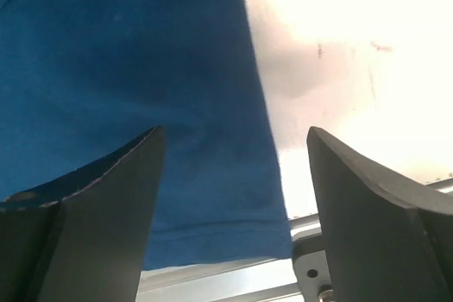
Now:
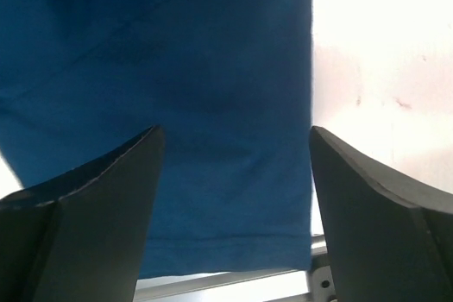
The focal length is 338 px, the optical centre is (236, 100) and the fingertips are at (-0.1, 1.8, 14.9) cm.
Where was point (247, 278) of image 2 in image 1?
[225, 269]
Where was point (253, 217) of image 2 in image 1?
[214, 203]
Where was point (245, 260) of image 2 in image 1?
[214, 250]
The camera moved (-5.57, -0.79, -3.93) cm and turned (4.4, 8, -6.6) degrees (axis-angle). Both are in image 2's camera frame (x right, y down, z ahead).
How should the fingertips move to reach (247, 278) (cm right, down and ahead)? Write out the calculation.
In image 1: (225, 269)
Lens distortion: small
Corrected for the turn = (225, 269) rotated by (-4.4, -8, 6.6) degrees = (153, 301)
Shift in x = 153 - 247 = -94 px
Pixels from centre = 153 - 236 = -83 px
Depth = (focal length * move right - pixels from centre * move ahead) / shift = (338 * (-5.57) - (-83) * (-3.93)) / (-94) = (-1882.66 - 326.19) / (-94) = -2208.85 / (-94) = 23.5 cm
Right of the camera = (x - centre x) * depth / focal length = (247 - 236) * 23.5 / 338 = 0.8 cm
Down from the camera = (y - centre y) * depth / focal length = (278 - 100) * 23.5 / 338 = 12.4 cm
Offset = (right, down, depth) - fingertips = (0.8, 12.4, 23.5) - (-0.1, 1.8, 14.9) = (0.9, 10.6, 8.6) cm
Is that point where the fingertips would close? no
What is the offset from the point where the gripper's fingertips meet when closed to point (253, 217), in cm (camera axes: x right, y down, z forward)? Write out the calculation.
In image 1: (214, 203)
Lens distortion: small
Corrected for the turn = (214, 203) rotated by (-4.4, -8, 6.6) degrees = (151, 229)
Shift in x = 151 - 253 = -102 px
Pixels from centre = 151 - 236 = -85 px
Depth = (focal length * move right - pixels from centre * move ahead) / shift = (338 * (-5.57) - (-85) * (-3.93)) / (-102) = (-1882.66 - 334.05) / (-102) = -2216.71 / (-102) = 21.7 cm
Right of the camera = (x - centre x) * depth / focal length = (253 - 236) * 21.7 / 338 = 1.1 cm
Down from the camera = (y - centre y) * depth / focal length = (217 - 100) * 21.7 / 338 = 7.5 cm
Offset = (right, down, depth) - fingertips = (1.1, 7.5, 21.7) - (-0.1, 1.8, 14.9) = (1.2, 5.7, 6.8) cm
Is that point where the fingertips would close? no
